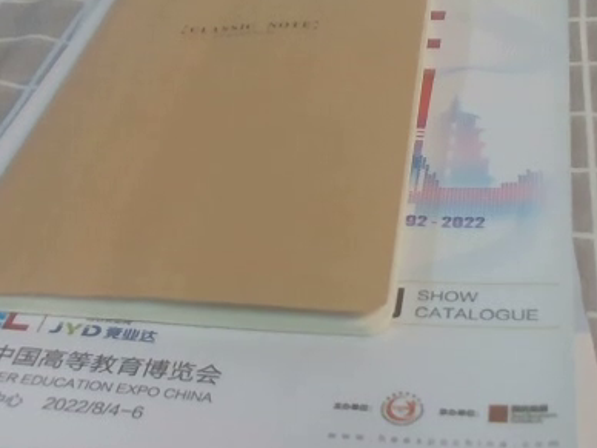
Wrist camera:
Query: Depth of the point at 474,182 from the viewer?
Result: 0.320 m
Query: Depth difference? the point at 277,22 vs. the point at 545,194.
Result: 0.086 m
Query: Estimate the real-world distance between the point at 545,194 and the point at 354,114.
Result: 0.077 m
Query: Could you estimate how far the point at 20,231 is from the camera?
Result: 0.307 m
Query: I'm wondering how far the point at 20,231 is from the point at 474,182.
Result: 0.152 m
